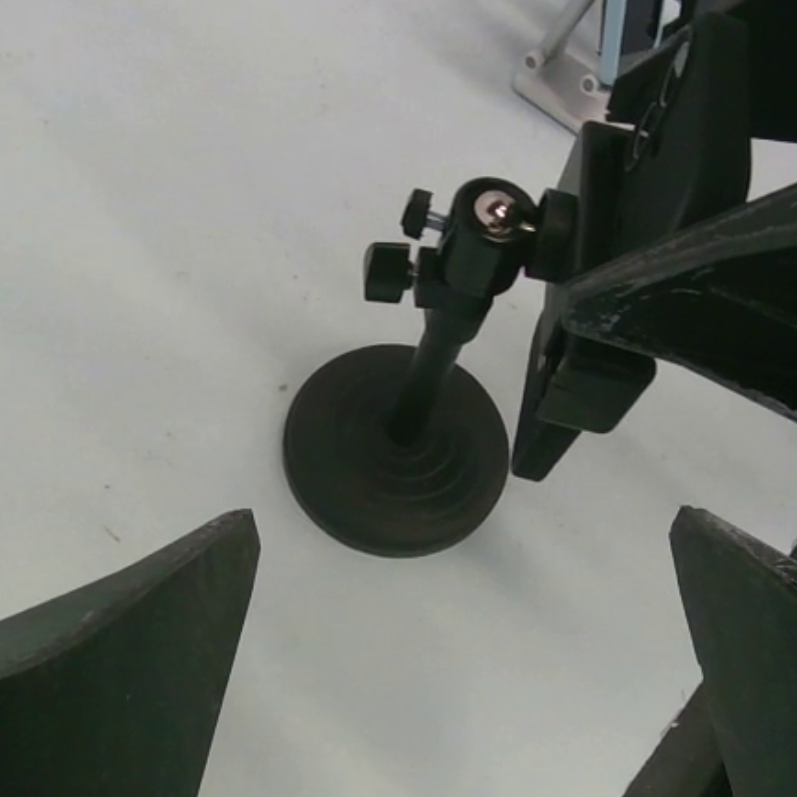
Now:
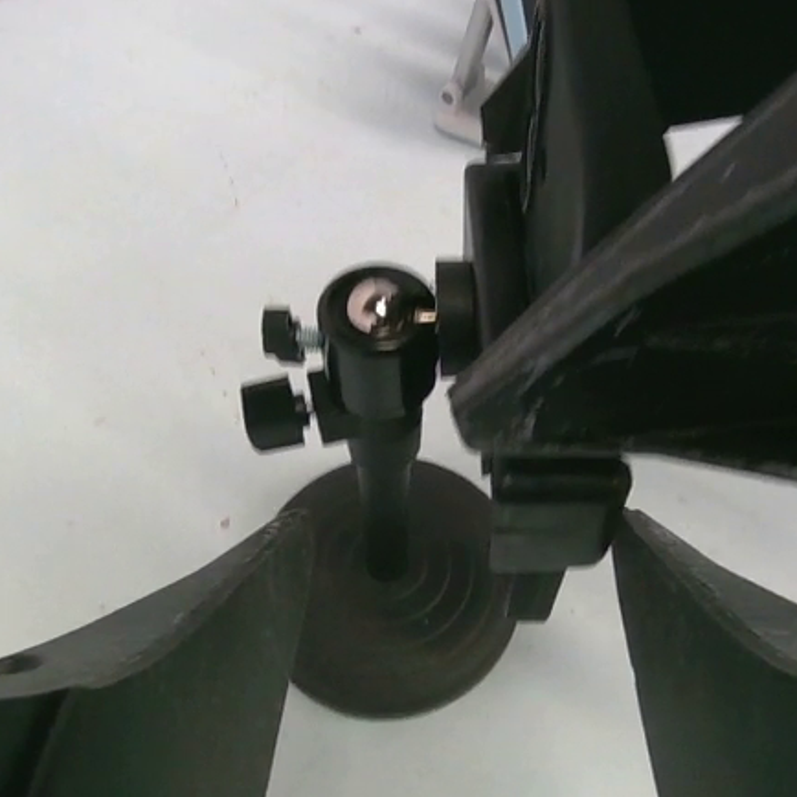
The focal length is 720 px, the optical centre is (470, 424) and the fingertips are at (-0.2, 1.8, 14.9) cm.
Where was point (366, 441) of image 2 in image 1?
[443, 313]
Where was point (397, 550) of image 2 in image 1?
[419, 420]
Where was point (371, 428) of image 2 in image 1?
[456, 302]
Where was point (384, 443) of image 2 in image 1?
[458, 318]
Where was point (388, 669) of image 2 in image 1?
[382, 512]
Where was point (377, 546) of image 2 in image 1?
[404, 412]
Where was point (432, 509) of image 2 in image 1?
[449, 400]
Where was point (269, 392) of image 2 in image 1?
[393, 253]
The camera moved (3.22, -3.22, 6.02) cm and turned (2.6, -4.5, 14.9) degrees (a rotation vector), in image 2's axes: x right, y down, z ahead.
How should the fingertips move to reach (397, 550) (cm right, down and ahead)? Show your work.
Same point in image 1: (419, 420)
Lens distortion: small
With the camera's turn undone = (419, 420) rotated by (-2.6, 4.5, -14.9) degrees = (480, 458)
Disparity in y = 458 − 550 = -92 px
Pixels from centre = 458 − 424 = 34 px
Depth = (focal length × move down − pixels from centre × move ahead) ÷ disparity = (720 × (-3.22) − 34 × 6.02) ÷ (-92) = (-2318.4 − 204.68) ÷ (-92) = -2523.08 ÷ (-92) = 27.4 cm
Right of the camera = (x − centre x) × depth ÷ focal length = (397 − 470) × 27.4 ÷ 720 = -2.8 cm
Down from the camera = (y − centre y) × depth ÷ focal length = (550 − 424) × 27.4 ÷ 720 = 4.8 cm
From the fingertips = (right, down, depth) − fingertips = (-2.8, 4.8, 27.4) − (-0.2, 1.8, 14.9) = (-2.6, 3.0, 12.5) cm
Between the fingers? no
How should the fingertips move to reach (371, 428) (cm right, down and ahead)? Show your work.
Same point in image 1: (456, 302)
Lens distortion: small
With the camera's turn undone = (456, 302) rotated by (-2.6, 4.5, -14.9) degrees = (485, 335)
Disparity in x = 485 − 371 = 114 px
Pixels from centre = 485 − 470 = 15 px
Depth = (focal length × move right − pixels from centre × move ahead) ÷ disparity = (720 × 3.22 − 15 × 6.02) ÷ 114 = (2318.4 − 90.3) ÷ 114 = 2228.1 ÷ 114 = 19.5 cm
Right of the camera = (x − centre x) × depth ÷ focal length = (371 − 470) × 19.5 ÷ 720 = -2.7 cm
Down from the camera = (y − centre y) × depth ÷ focal length = (428 − 424) × 19.5 ÷ 720 = 0.1 cm
From the fingertips = (right, down, depth) − fingertips = (-2.7, 0.1, 19.5) − (-0.2, 1.8, 14.9) = (-2.5, -1.7, 4.6) cm
Between the fingers? no
